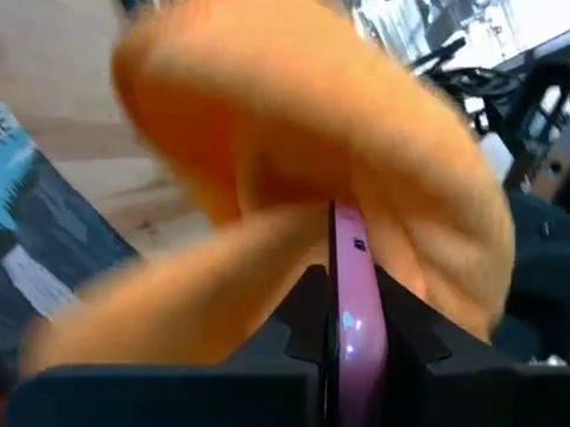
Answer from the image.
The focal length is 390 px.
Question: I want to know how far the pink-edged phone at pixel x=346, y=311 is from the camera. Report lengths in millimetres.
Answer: 73 millimetres.

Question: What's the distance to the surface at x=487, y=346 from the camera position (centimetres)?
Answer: 6.1 centimetres.

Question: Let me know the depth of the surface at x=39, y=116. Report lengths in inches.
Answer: 14.3 inches.

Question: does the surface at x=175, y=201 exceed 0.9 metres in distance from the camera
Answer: No.

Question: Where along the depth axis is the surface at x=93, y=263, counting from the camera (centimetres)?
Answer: 32.3 centimetres.

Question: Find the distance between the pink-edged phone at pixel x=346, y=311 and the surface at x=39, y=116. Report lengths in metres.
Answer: 0.390 metres.

